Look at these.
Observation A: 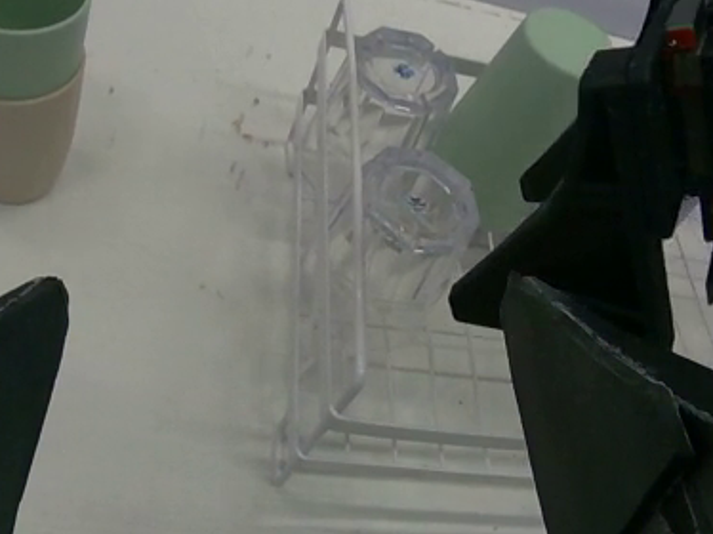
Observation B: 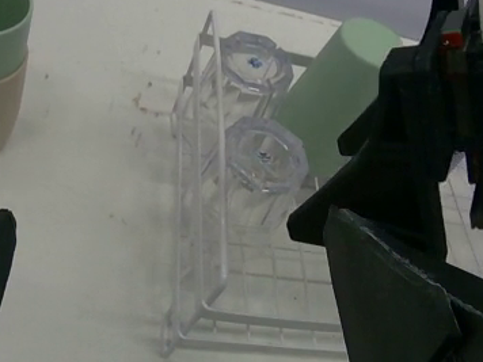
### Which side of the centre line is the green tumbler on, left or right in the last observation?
right

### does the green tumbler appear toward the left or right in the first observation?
right

